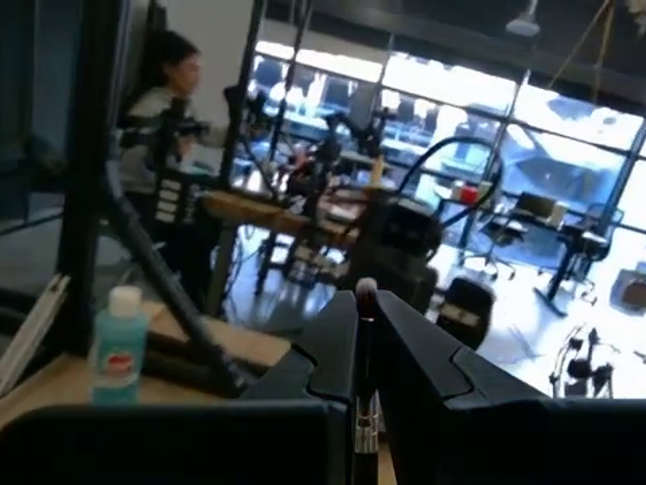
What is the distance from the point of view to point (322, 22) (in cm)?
375.4

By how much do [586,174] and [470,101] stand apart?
4.119 ft

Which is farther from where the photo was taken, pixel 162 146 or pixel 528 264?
pixel 528 264

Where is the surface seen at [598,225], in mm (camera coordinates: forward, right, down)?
(3952, 2534, -155)

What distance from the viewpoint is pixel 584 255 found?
405.9 centimetres

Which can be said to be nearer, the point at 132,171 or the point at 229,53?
the point at 132,171

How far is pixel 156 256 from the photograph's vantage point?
0.547 m

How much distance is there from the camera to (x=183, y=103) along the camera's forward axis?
189.3cm

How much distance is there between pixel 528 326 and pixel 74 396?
11.976 ft

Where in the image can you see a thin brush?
(364, 392)

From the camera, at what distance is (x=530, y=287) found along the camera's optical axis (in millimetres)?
4474

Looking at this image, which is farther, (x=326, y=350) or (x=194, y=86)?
(x=194, y=86)

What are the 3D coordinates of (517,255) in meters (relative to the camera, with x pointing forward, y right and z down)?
(4.288, 1.926, 0.126)

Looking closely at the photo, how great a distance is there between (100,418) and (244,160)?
1.867 meters

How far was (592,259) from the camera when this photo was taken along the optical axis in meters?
4.046

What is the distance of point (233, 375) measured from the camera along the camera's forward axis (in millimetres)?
569

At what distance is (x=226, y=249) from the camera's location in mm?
1668

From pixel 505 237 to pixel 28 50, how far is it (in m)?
4.110
